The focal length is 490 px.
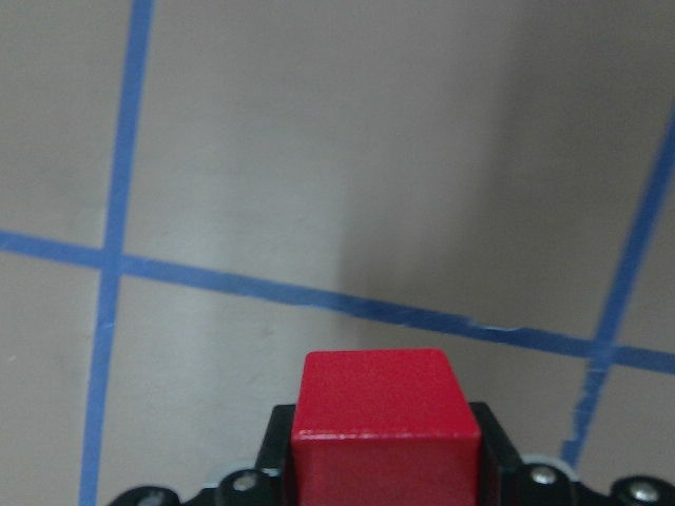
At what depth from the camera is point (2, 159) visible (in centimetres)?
23.3

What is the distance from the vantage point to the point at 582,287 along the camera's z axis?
8.75 inches

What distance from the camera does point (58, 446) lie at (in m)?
0.259

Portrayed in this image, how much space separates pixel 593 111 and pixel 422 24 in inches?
3.21

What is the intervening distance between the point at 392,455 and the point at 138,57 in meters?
0.198

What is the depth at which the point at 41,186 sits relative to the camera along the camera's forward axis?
23.4 centimetres

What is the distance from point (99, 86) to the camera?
0.223m

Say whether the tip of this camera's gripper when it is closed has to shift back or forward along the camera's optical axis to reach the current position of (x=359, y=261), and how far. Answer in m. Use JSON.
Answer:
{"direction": "forward", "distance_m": 0.068}

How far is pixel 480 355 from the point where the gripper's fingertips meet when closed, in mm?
90

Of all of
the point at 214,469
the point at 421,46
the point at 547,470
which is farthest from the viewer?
the point at 214,469

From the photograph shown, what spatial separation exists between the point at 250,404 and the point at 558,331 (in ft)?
0.501

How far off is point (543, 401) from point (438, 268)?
83 millimetres

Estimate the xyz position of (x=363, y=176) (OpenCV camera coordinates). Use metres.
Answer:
(0.010, -0.035, 0.221)

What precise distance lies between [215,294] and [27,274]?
0.096 m

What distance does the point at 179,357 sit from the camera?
244mm

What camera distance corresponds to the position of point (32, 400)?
25.5 cm

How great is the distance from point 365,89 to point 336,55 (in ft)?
0.062

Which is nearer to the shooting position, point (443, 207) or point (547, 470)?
point (547, 470)

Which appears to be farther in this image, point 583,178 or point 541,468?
point 583,178

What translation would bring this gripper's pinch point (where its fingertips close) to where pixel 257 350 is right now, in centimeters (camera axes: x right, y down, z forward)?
(-5.3, -1.0, 8.0)

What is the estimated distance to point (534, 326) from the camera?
227mm

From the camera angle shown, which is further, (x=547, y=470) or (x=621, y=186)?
(x=621, y=186)

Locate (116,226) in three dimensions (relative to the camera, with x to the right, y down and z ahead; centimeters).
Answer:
(-10.7, -1.4, 23.5)

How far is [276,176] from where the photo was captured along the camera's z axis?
22.4cm

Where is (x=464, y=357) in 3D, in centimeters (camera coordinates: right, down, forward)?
(5.9, 4.9, 23.3)

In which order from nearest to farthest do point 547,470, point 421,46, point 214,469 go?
point 547,470, point 421,46, point 214,469

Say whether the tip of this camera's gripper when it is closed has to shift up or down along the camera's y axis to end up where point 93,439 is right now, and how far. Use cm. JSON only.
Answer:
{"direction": "down", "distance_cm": 3.9}
